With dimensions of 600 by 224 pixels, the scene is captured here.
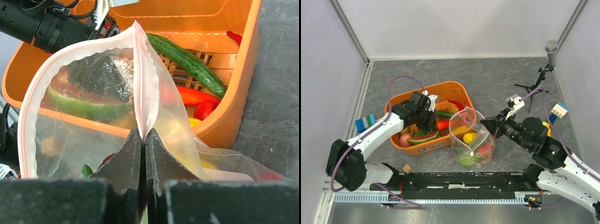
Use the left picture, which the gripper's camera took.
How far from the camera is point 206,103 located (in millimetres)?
354

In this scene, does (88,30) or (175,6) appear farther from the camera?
(175,6)

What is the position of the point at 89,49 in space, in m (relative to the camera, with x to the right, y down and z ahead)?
(-0.046, -0.048, 0.194)

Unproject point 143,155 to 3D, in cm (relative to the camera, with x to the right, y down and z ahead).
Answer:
(-0.3, 1.8, 11.0)

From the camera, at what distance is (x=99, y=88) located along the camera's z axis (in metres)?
0.198

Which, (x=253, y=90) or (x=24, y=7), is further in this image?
(x=253, y=90)

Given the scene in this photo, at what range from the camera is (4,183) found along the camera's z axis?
0.034m

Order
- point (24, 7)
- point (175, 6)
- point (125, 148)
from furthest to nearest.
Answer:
1. point (175, 6)
2. point (24, 7)
3. point (125, 148)

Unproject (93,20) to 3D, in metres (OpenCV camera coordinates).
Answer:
(-0.070, -0.115, 0.315)

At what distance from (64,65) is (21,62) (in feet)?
0.922

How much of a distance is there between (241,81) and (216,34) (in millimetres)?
235

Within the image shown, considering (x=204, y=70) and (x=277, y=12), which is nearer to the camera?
(x=204, y=70)

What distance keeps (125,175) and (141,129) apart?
0.050 m

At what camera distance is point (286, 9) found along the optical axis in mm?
450

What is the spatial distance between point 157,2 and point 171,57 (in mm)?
104

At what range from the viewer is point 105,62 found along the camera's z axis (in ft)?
0.630

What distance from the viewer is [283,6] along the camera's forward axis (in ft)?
1.492

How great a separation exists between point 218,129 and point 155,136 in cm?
15.8

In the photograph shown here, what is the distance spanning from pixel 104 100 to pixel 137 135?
75 mm

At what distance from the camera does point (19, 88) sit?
16.59 inches

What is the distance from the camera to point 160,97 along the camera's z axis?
0.147 meters

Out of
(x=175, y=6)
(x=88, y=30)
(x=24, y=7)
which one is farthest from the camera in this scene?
(x=175, y=6)

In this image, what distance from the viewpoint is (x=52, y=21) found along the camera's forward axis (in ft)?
0.974
